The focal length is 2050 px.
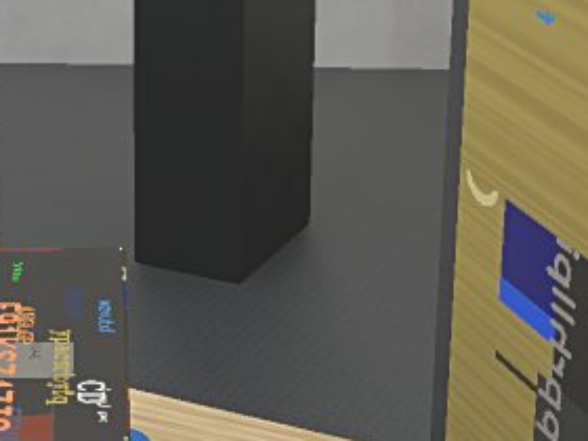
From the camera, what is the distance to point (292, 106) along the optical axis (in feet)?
9.242

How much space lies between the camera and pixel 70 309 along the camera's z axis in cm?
45.3

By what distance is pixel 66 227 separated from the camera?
115.36 inches

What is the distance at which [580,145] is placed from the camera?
0.423m
